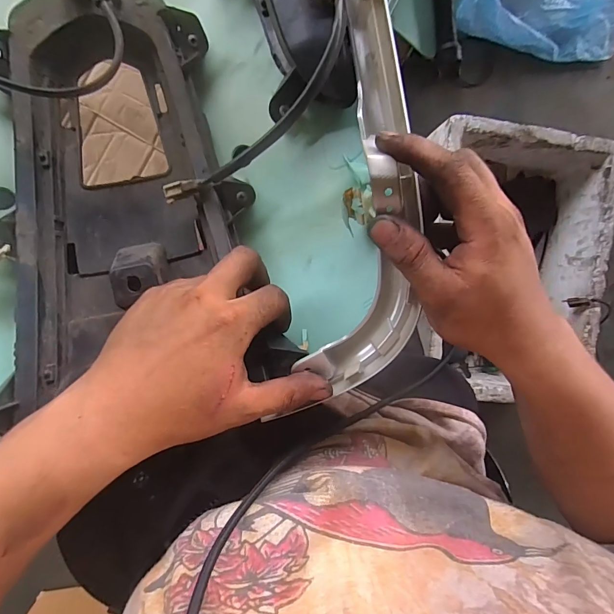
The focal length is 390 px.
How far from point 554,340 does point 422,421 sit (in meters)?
0.142

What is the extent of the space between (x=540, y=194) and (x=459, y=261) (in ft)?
2.150

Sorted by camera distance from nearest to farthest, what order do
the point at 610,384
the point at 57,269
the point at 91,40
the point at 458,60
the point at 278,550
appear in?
the point at 278,550 < the point at 610,384 < the point at 57,269 < the point at 91,40 < the point at 458,60

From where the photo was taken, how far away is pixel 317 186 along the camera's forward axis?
0.301 metres

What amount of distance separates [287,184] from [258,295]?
118 mm

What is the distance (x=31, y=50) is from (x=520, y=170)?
750 millimetres

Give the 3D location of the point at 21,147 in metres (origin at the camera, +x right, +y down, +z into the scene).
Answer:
(-0.211, -0.118, 0.296)

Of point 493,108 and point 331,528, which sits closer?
point 331,528

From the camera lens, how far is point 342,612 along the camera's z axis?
18.9 cm

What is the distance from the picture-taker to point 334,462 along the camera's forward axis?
27.6 cm

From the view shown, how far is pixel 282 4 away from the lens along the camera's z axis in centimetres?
25.5

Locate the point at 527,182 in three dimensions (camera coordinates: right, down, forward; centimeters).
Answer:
(42.3, -23.8, 73.9)

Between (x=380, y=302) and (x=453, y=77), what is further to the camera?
(x=453, y=77)

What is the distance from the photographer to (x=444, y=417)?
1.132 feet

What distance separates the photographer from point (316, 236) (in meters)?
0.298

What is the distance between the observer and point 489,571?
0.190 metres

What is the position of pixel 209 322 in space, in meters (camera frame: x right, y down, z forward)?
(-0.053, 0.009, 0.215)

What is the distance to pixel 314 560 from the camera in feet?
0.700

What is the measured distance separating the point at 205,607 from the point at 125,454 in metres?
0.084

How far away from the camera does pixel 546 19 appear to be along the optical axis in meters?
0.734

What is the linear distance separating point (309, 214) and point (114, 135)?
0.554m

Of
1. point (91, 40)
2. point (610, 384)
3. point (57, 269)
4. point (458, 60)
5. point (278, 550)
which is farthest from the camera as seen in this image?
point (458, 60)
